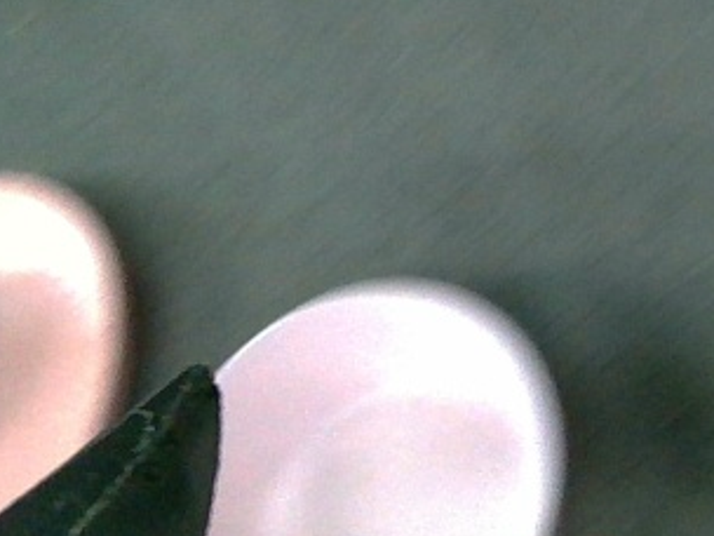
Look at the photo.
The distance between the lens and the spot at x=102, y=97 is 49.6cm.
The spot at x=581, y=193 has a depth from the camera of 34.7cm.
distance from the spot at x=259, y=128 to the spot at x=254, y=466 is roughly 17.4cm
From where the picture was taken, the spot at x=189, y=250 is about 41.3cm away.
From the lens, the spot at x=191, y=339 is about 38.5cm away.
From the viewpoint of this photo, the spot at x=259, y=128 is 43.8cm away.
